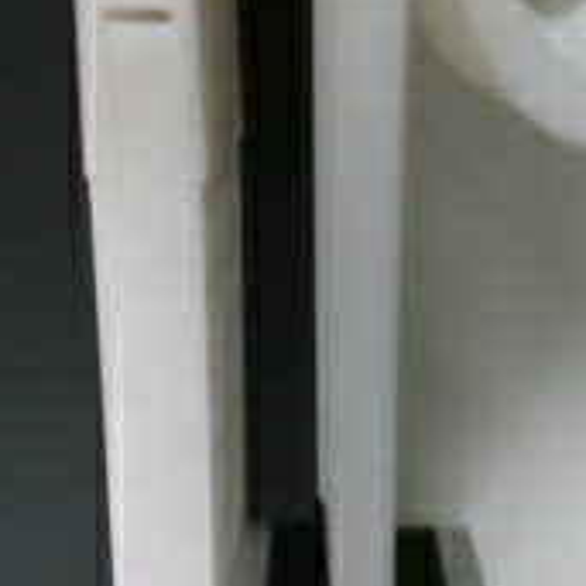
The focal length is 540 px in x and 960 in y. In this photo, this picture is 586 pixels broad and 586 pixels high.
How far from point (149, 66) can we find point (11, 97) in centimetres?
5.1

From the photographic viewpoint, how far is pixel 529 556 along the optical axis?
4.90 inches

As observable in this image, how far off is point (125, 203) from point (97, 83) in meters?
0.01

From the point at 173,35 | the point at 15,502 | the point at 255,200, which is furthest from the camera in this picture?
the point at 15,502

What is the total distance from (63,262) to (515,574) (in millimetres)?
114

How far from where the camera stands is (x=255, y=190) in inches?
4.74

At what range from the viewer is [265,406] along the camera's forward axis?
128 millimetres

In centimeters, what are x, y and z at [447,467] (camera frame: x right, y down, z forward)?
(3.6, 2.3, 12.3)

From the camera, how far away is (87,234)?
0.13 metres

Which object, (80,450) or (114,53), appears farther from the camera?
(80,450)

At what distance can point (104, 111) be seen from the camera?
93 millimetres

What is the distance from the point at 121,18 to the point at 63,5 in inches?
1.45

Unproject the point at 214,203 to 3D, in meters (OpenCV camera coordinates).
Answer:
(-0.014, -0.009, 0.099)

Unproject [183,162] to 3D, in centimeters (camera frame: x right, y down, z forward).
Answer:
(-1.9, -1.3, 9.4)

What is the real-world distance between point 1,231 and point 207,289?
2.44 inches

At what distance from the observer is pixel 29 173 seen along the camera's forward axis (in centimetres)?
12.7

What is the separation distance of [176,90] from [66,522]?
0.271 ft

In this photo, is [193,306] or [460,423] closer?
[193,306]

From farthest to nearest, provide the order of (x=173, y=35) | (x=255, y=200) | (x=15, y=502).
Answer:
(x=15, y=502) → (x=255, y=200) → (x=173, y=35)

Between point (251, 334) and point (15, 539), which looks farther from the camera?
point (15, 539)

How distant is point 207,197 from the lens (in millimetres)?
95

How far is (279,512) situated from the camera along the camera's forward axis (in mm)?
132

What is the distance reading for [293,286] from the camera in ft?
0.40
